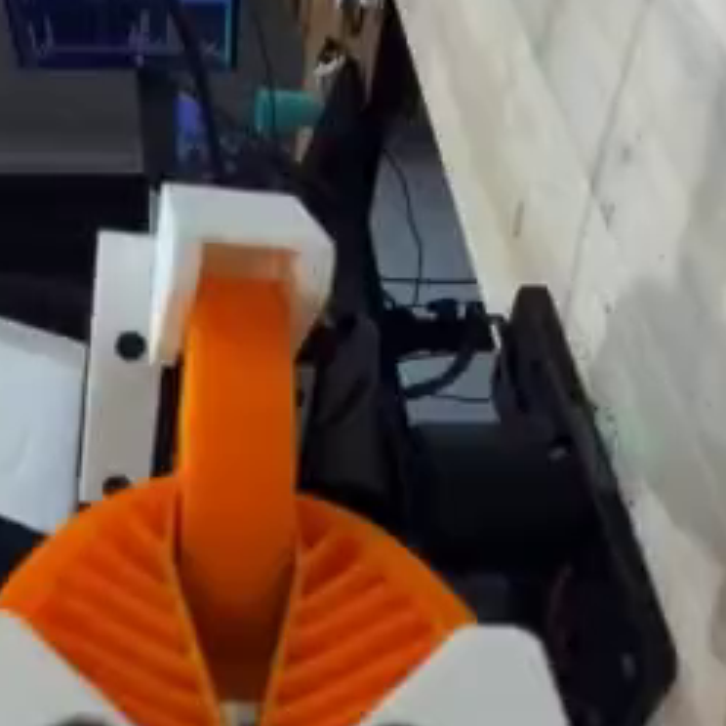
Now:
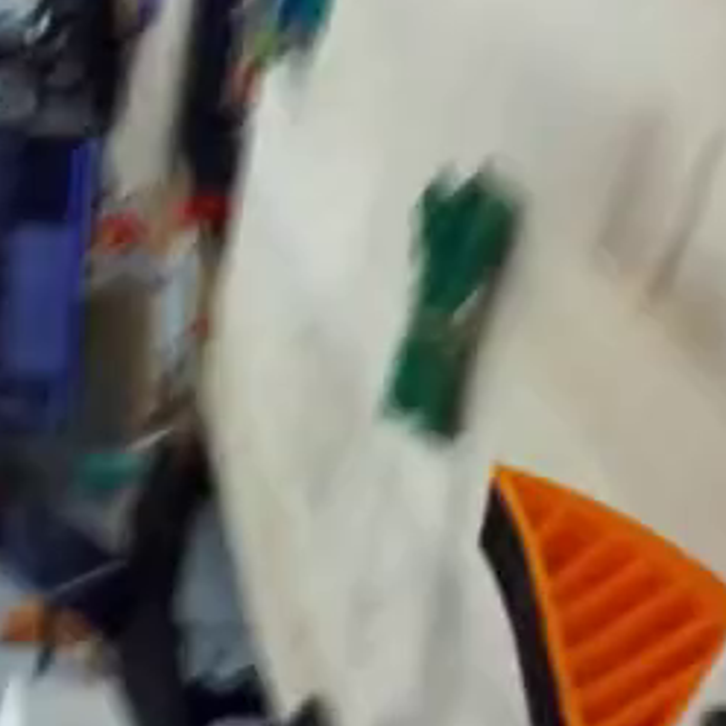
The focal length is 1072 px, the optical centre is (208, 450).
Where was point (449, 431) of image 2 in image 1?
out of view
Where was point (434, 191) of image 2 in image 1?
out of view
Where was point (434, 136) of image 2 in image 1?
out of view
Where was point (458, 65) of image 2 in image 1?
out of view
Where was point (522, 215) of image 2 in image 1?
out of view
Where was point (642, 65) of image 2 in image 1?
out of view
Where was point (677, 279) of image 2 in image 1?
out of view
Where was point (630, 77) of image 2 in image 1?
out of view
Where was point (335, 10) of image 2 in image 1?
out of view
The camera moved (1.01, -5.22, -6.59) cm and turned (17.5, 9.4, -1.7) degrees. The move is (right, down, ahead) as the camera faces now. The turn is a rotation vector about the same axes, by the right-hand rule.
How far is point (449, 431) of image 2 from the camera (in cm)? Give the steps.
Match in image 1: out of view, so can't triangulate
Depth ≈ 43.8 cm
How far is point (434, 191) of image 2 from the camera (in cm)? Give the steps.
Match in image 1: out of view, so can't triangulate
Depth ≈ 42.9 cm
